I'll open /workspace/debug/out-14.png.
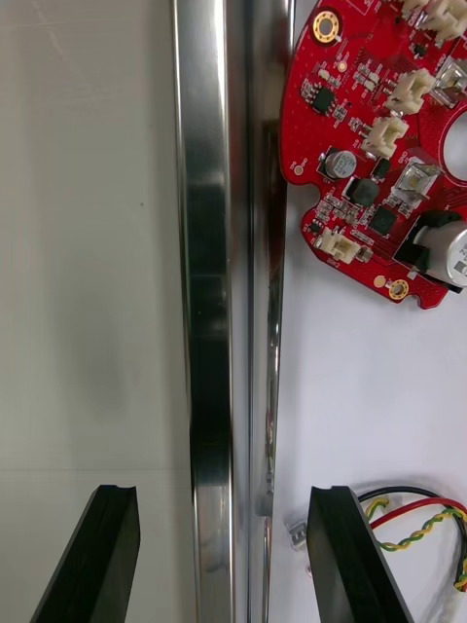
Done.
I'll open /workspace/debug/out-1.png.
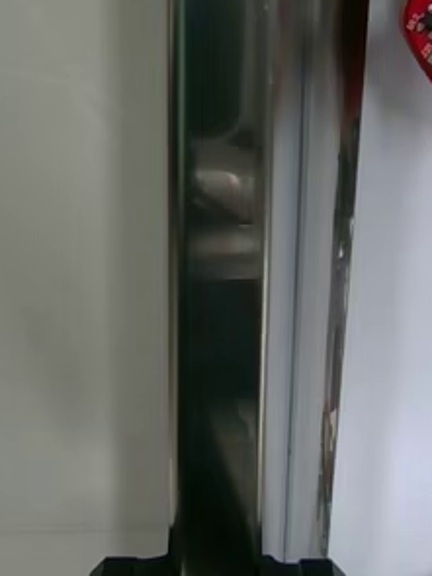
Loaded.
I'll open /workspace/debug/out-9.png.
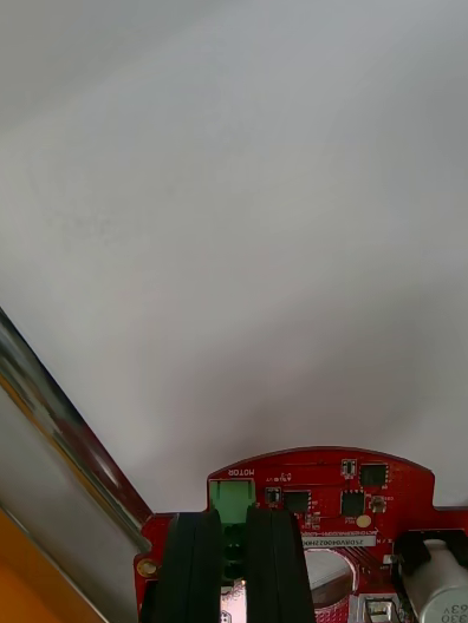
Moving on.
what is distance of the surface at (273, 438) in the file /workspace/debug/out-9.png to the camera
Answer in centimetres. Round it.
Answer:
15 centimeters.
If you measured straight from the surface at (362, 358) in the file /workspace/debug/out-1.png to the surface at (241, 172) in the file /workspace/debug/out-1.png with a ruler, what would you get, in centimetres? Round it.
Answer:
5 centimeters.
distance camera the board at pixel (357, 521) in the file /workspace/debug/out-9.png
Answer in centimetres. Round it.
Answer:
12 centimeters.
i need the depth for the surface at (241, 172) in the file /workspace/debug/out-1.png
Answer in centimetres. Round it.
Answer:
8 centimeters.
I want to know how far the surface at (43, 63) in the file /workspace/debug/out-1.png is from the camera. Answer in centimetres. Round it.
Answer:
11 centimeters.
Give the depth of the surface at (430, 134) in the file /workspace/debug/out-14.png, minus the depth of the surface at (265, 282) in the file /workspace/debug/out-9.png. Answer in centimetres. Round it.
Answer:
-4 centimeters.
